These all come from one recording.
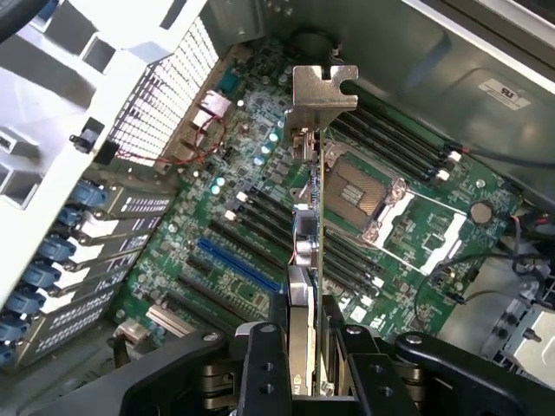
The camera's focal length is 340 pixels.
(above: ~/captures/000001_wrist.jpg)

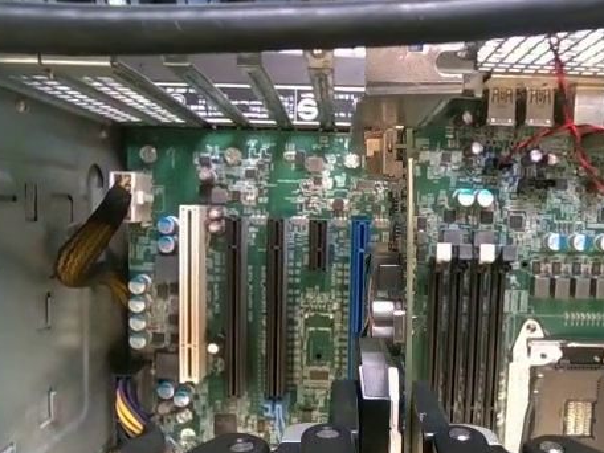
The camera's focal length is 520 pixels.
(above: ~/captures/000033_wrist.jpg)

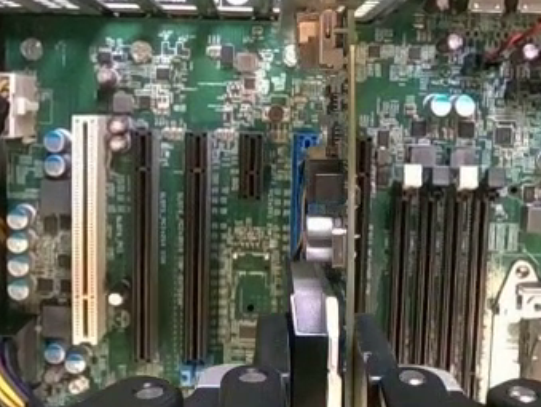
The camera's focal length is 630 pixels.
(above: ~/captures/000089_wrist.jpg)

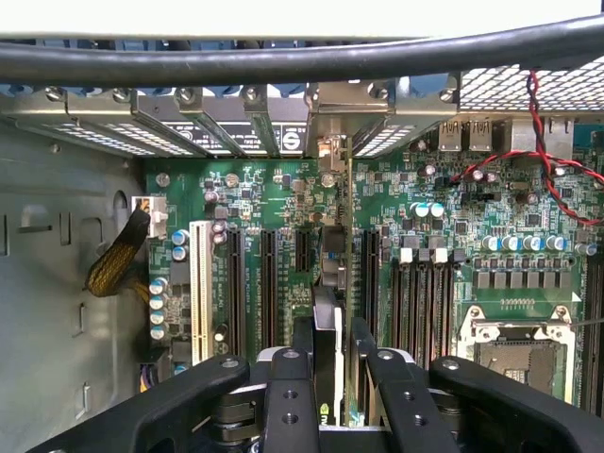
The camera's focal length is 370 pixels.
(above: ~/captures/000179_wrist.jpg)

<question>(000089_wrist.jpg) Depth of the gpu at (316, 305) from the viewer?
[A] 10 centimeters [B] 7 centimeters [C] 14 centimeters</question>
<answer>[C] 14 centimeters</answer>
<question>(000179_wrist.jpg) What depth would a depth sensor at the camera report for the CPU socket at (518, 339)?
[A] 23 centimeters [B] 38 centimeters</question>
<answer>[A] 23 centimeters</answer>
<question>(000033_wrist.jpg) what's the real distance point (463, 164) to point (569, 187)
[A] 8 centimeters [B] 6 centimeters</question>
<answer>[B] 6 centimeters</answer>
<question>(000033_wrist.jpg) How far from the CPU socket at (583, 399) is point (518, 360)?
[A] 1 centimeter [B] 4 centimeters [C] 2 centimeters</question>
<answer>[B] 4 centimeters</answer>
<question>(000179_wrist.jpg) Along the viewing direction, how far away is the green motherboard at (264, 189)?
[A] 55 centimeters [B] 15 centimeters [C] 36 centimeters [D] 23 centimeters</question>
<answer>[D] 23 centimeters</answer>
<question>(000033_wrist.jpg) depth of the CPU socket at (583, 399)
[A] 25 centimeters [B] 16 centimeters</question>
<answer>[A] 25 centimeters</answer>
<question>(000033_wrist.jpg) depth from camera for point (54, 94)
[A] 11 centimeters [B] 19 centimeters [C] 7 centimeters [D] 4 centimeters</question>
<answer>[B] 19 centimeters</answer>
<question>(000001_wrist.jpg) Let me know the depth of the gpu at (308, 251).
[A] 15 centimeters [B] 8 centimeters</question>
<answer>[A] 15 centimeters</answer>
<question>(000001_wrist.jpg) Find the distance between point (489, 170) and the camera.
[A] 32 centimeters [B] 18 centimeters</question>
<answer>[A] 32 centimeters</answer>
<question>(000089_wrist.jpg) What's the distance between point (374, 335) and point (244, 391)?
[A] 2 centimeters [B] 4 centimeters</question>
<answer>[B] 4 centimeters</answer>
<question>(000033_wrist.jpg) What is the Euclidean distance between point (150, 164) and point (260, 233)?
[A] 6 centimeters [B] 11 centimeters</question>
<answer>[A] 6 centimeters</answer>
